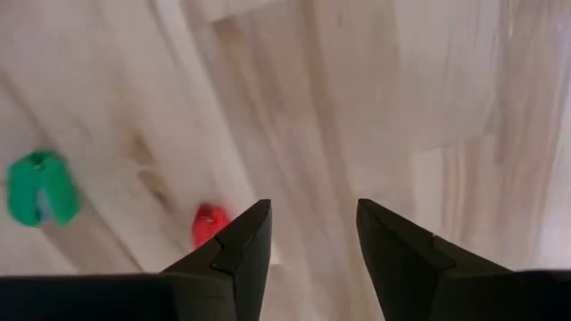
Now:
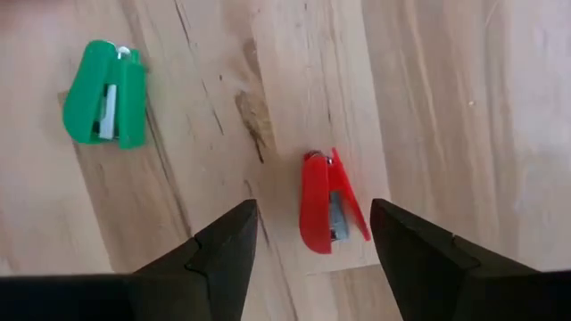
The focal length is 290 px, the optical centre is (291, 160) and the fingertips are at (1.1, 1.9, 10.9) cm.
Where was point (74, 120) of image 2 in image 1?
[21, 214]
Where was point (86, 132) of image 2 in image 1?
[31, 219]
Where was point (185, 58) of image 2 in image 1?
[92, 153]
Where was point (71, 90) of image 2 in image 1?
[11, 198]
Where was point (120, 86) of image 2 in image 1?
[45, 188]
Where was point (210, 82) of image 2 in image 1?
[116, 167]
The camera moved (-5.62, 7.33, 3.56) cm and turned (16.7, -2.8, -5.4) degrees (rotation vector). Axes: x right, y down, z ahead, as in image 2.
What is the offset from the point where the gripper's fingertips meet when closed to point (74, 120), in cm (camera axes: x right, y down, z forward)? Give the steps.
In image 1: (21, 214)
Lens distortion: small
With the camera's turn undone = (21, 214) rotated by (-16.7, 2.8, 5.4) degrees = (16, 277)
Shift in y = 277 − 120 = 157 px
Pixels from centre = 277 − 160 = 117 px
Depth = (focal length × move down − pixels from centre × move ahead) / shift = (290 × 7.33 − 117 × 3.56) / 157 = (2125.7 − 416.52) / 157 = 1709.18 / 157 = 10.9 cm
Right of the camera = (x − centre x) × depth / focal length = (74 − 291) × 10.9 / 290 = -8.2 cm
Down from the camera = (y − centre y) × depth / focal length = (120 − 160) × 10.9 / 290 = -1.5 cm
Offset = (right, down, depth) − fingertips = (-8.2, -1.5, 10.9) − (1.1, 1.9, 10.9) = (-9.3, -3.4, 0.0) cm
Between the fingers? no
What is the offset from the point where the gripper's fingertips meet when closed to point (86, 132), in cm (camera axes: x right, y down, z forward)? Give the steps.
In image 1: (31, 219)
Lens distortion: small
With the camera's turn undone = (31, 219) rotated by (-16.7, 2.8, 5.4) degrees = (24, 283)
Shift in y = 283 − 132 = 151 px
Pixels from centre = 283 − 160 = 123 px
Depth = (focal length × move down − pixels from centre × move ahead) / shift = (290 × 7.33 − 123 × 3.56) / 151 = (2125.7 − 437.88) / 151 = 1687.82 / 151 = 11.2 cm
Right of the camera ≈ -8.1 cm
Down from the camera ≈ -1.1 cm
Offset = (right, down, depth) − fingertips = (-8.1, -1.1, 11.2) − (1.1, 1.9, 10.9) = (-9.2, -3.0, 0.3) cm
Between the fingers? no
